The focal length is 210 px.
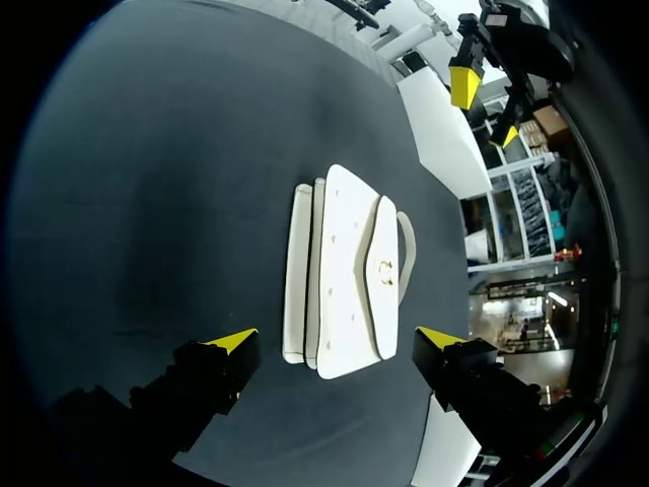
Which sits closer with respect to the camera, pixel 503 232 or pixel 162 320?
pixel 162 320

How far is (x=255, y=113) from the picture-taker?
0.700 feet

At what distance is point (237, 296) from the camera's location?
0.589 ft

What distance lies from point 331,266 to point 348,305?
0.039 meters

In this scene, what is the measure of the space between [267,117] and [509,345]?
4221 millimetres

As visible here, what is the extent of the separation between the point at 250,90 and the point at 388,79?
0.562 meters

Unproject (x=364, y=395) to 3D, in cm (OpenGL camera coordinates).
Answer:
(4.1, -20.6, -25.9)

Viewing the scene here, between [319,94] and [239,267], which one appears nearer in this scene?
[239,267]

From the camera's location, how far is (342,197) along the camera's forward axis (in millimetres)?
202

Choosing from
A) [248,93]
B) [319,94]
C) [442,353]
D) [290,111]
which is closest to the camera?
[442,353]

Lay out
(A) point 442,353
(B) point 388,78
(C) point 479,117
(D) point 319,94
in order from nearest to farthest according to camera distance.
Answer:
1. (A) point 442,353
2. (D) point 319,94
3. (B) point 388,78
4. (C) point 479,117

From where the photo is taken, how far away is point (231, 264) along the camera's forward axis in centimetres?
18.0

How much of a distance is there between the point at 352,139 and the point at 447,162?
0.324m

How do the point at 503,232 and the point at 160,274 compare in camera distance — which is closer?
the point at 160,274

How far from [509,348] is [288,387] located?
13.420 ft

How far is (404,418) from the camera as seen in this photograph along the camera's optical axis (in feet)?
1.038

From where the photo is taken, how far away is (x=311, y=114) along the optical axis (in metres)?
0.275

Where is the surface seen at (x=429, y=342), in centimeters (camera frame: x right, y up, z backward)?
(4.2, -4.1, -8.5)

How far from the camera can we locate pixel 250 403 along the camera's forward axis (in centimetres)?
16.2

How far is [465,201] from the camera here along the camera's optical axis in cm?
278.9

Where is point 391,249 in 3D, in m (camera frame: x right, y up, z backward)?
(0.065, 0.004, -0.246)

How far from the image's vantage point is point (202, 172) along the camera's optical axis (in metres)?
0.169

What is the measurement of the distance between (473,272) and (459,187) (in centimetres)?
205.6
